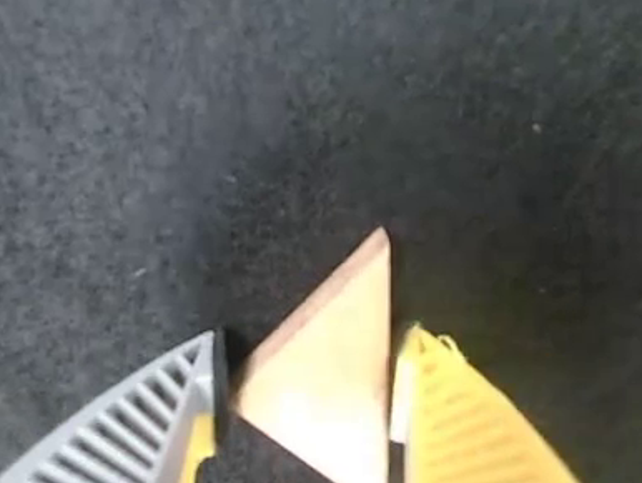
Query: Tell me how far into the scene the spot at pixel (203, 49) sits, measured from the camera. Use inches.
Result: ~4.1 in.
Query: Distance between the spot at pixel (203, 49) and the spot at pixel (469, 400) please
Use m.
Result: ~0.061 m.
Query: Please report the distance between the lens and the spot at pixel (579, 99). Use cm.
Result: ~11.0 cm.
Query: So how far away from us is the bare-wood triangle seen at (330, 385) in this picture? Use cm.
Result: ~12.0 cm.
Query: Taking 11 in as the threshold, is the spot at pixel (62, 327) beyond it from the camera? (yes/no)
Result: No.
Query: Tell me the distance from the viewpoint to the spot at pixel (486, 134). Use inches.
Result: ~4.4 in.
